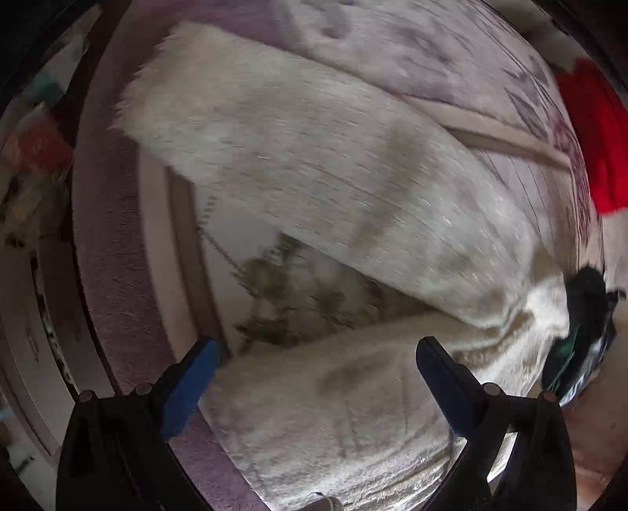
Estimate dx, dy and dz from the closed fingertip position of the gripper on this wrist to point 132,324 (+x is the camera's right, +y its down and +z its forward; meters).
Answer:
(-0.124, 0.004, -0.008)

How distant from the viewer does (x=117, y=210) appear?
0.117m

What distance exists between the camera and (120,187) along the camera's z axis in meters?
0.116

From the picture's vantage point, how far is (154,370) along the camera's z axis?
12.7 centimetres

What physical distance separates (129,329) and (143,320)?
0.051ft

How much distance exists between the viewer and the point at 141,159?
0.385 feet

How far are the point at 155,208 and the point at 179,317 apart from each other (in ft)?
0.230

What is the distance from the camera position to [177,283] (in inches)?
5.21

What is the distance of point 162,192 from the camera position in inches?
4.87

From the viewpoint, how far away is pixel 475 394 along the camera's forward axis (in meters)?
0.062

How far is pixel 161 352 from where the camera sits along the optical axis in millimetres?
128

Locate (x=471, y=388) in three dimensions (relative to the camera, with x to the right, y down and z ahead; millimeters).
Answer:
(55, 44, 65)

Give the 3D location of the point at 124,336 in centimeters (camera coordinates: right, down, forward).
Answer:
(-13.3, 4.9, 12.1)

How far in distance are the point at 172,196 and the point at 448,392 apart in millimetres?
176

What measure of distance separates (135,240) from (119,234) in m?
0.015

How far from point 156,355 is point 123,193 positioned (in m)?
0.111

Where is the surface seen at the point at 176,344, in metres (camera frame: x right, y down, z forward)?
(-0.091, 0.051, 0.130)

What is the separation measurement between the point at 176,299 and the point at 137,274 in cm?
3.3

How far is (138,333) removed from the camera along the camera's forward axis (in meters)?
0.124
